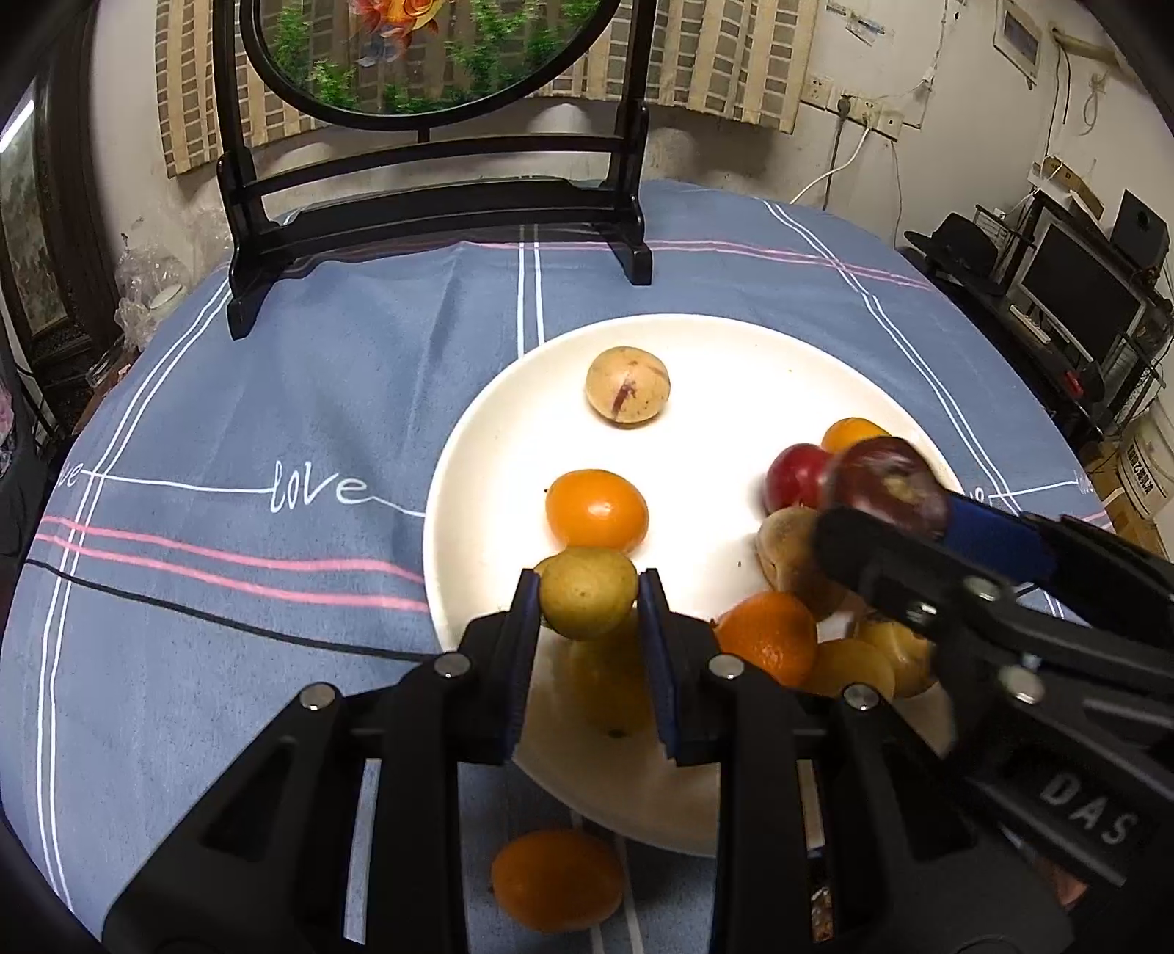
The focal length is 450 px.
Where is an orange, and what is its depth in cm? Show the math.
Location: (593, 508)
Opposite edges: (545, 503), (647, 514)
Span in pixels = √((647 − 545)² + (514 − 503)²) = 103 px
Real span ≈ 3.7 cm
Depth = focal length × real span ÷ span in pixels = 450 × 3.7 ÷ 103 = 16.2 cm
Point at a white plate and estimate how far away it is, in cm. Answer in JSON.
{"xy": [752, 392], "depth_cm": 23.9}
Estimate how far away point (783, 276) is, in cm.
35.2
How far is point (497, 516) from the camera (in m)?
0.17
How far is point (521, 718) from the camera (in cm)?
7.8
